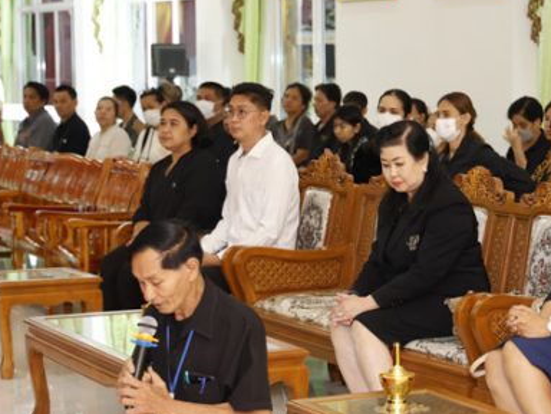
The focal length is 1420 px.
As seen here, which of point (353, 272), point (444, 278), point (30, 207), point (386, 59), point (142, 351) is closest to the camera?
point (142, 351)

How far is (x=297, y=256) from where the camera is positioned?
258 inches

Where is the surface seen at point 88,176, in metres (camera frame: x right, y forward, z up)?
(-1.28, 9.93, 0.21)

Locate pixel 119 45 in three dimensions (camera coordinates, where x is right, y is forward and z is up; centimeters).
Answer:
(-182, 1700, 189)

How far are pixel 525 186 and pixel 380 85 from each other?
379 cm

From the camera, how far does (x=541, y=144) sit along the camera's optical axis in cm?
854

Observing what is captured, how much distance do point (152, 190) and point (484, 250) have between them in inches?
89.3

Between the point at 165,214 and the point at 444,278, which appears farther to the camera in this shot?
the point at 165,214

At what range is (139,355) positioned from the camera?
3872 mm

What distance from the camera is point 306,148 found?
34.6 ft

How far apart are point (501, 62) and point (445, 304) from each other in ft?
16.0

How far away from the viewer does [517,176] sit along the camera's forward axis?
7.55 m

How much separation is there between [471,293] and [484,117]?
5324 mm

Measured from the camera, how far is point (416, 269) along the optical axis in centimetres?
529

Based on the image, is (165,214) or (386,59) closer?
(165,214)

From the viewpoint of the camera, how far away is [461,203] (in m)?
5.32

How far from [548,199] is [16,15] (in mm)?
15141

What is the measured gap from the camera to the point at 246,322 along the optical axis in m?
3.88

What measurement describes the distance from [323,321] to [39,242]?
3599 millimetres

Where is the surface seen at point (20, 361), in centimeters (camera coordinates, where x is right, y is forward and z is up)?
(-129, 729, -78)

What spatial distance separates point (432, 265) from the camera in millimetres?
5279

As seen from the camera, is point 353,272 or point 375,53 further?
point 375,53

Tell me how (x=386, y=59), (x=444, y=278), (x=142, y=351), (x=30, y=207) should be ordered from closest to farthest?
(x=142, y=351) < (x=444, y=278) < (x=30, y=207) < (x=386, y=59)
